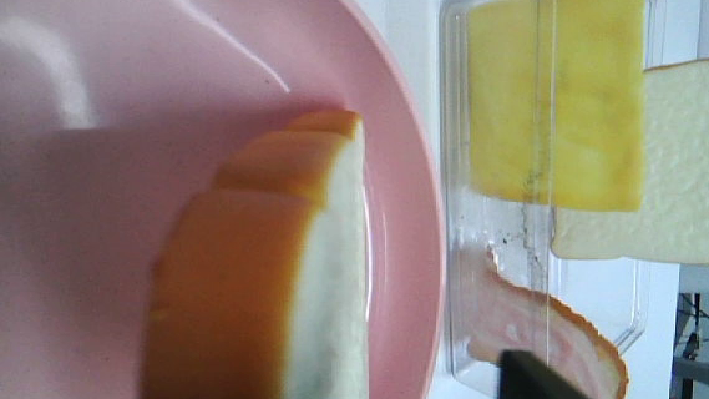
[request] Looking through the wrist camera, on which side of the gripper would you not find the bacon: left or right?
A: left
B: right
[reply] A
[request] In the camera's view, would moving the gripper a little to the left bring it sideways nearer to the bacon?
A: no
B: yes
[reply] A
